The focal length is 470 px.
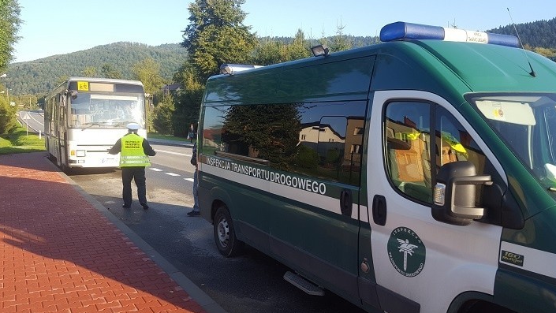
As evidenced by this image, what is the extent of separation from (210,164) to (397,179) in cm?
399

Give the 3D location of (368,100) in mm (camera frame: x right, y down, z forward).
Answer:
(750, -464, 3938)

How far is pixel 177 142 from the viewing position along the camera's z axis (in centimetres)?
4298

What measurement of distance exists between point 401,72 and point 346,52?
0.87 meters

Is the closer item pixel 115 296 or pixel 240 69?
pixel 115 296

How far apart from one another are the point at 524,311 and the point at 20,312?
449cm

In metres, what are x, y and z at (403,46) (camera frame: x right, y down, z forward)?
(0.97, -0.86, 3.69)

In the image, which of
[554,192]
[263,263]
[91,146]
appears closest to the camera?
[554,192]

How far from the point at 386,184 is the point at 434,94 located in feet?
2.53

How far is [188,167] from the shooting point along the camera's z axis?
19394mm

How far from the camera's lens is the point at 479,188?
2.84 metres

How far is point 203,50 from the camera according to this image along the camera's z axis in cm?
5214

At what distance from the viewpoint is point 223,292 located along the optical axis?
5.49 meters

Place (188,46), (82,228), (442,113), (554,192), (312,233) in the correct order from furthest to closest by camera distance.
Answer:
(188,46)
(82,228)
(312,233)
(442,113)
(554,192)

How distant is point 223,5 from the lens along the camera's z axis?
5879cm

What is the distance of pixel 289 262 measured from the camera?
5093mm

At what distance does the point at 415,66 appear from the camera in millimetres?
3497

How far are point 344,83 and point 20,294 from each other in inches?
164

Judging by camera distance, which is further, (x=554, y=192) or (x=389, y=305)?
(x=389, y=305)

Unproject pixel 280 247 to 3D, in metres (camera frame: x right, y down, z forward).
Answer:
(0.03, 1.01, 5.23)

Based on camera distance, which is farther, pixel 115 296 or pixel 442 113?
pixel 115 296

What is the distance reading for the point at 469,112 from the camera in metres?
3.04

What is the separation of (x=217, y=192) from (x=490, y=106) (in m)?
4.41
